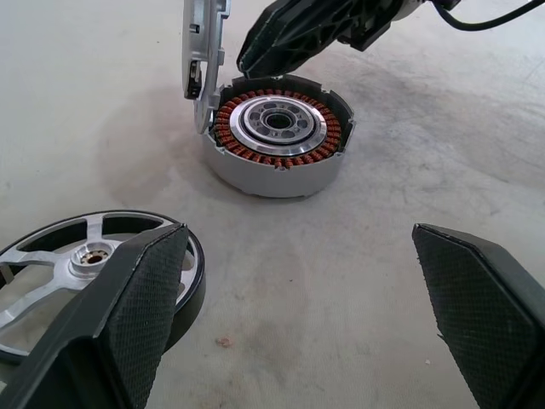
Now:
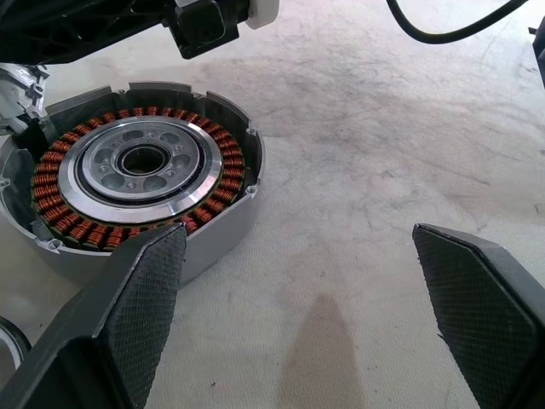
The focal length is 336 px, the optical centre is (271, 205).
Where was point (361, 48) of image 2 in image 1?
[415, 64]
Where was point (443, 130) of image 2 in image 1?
[476, 137]
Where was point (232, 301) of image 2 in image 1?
[304, 236]
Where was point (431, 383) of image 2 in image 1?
hidden
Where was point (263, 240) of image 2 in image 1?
[327, 201]
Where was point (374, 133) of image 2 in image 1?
[417, 135]
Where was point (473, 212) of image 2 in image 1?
[490, 201]
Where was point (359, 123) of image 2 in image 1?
[406, 126]
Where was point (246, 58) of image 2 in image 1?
[319, 68]
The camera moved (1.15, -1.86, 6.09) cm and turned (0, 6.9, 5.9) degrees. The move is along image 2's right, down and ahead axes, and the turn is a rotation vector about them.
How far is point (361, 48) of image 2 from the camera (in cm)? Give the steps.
In image 1: (415, 64)
Lens distortion: small
Corrected for the turn = (415, 64) rotated by (0, -6.9, -5.9) degrees = (355, 58)
Disparity in y = 58 - 48 = 10 px
Pixels from centre = 58 - 205 = -147 px
Depth = (focal length * move down - pixels from centre * move ahead) / disparity = (336 * (-1.86) - (-147) * 6.09) / 10 = (-624.96 - (-895.23)) / 10 = 270.27 / 10 = 27.0 cm
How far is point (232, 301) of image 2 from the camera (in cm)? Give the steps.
In image 1: (304, 236)
Lens distortion: small
Corrected for the turn = (304, 236) rotated by (0, -6.9, -5.9) degrees = (266, 234)
Disparity in y = 234 - 301 = -67 px
Pixels from centre = 234 - 205 = 29 px
Depth = (focal length * move down - pixels from centre * move ahead) / disparity = (336 * (-1.86) - 29 * 6.09) / (-67) = (-624.96 - 176.61) / (-67) = -801.57 / (-67) = 12.0 cm
